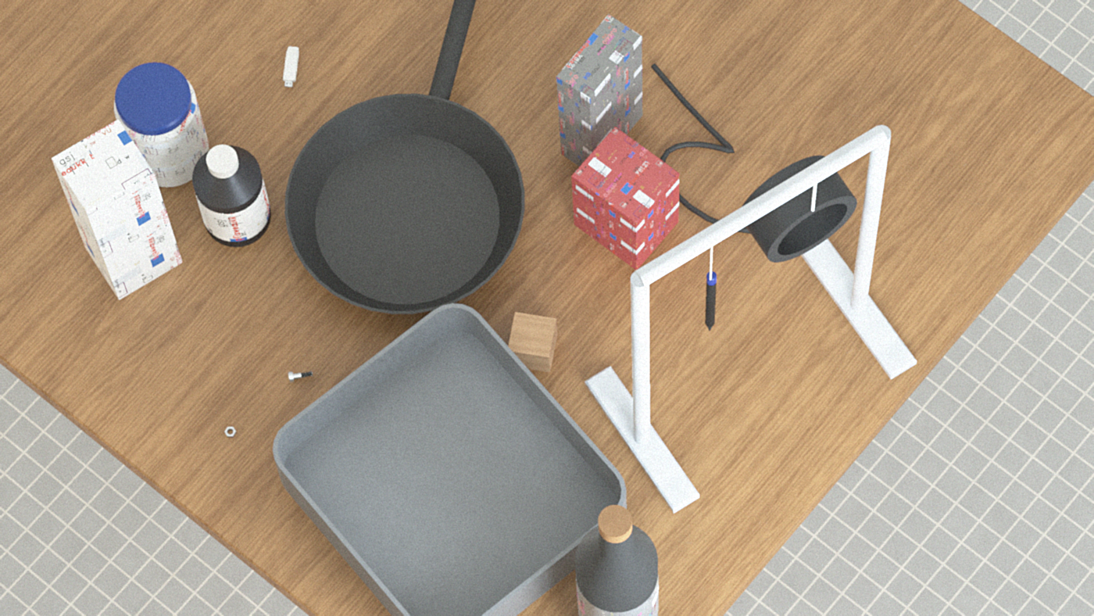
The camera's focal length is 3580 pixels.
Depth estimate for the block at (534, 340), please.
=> About 3.51 metres
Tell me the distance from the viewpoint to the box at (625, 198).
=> About 3.47 metres
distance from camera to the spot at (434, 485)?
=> About 3.50 metres
